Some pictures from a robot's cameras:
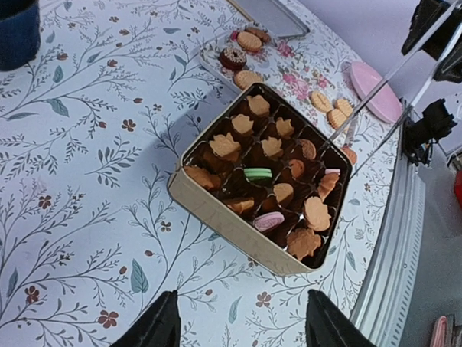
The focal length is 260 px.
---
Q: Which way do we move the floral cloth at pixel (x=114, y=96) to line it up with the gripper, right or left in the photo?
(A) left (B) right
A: B
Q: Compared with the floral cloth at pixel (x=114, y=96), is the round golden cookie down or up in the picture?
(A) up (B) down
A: A
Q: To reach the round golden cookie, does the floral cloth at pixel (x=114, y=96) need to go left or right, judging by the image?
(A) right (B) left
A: A
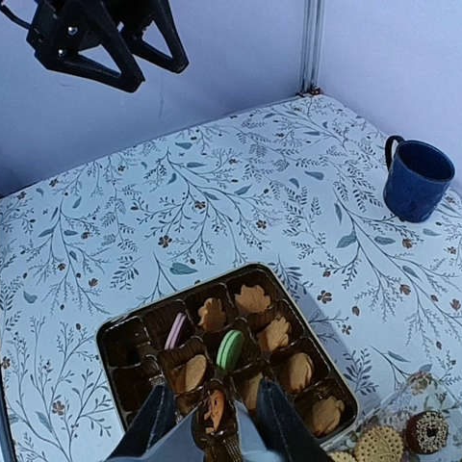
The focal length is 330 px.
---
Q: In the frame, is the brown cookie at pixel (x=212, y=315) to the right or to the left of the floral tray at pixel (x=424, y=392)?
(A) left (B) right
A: A
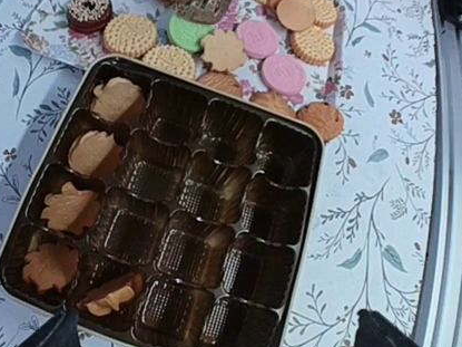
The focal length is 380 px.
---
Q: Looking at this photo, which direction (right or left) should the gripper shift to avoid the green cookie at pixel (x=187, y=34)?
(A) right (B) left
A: A
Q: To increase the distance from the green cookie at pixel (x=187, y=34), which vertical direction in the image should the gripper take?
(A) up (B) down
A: B
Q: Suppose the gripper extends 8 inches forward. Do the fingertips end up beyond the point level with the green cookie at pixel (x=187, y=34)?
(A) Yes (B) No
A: B
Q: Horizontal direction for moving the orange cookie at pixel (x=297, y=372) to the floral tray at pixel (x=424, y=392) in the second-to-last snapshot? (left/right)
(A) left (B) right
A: B
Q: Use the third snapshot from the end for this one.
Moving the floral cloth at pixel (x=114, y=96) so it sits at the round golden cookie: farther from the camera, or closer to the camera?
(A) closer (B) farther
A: B
